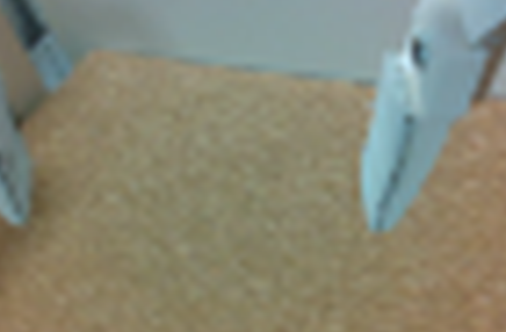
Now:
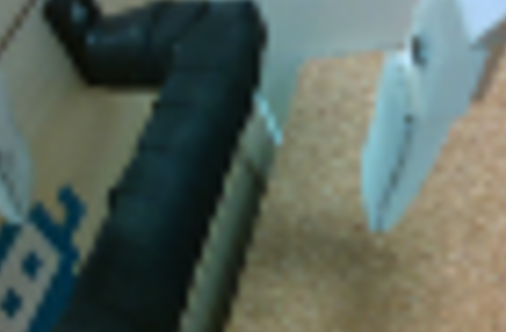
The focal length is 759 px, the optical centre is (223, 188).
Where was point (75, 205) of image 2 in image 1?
out of view
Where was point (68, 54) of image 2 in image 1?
out of view
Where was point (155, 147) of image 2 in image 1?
out of view
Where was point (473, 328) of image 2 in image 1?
[48, 257]
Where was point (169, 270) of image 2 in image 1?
out of view
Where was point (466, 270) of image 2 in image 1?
[71, 221]
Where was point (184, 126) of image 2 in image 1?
out of view
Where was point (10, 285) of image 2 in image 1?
out of view
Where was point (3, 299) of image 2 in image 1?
out of view
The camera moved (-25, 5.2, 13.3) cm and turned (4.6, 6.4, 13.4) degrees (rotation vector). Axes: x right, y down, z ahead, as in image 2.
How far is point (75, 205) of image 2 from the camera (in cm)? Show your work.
In image 1: out of view, so can't triangulate
Depth by eye ≈ 29.5 cm
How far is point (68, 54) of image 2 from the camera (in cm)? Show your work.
In image 1: out of view, so can't triangulate
Depth by eye ≈ 29.1 cm
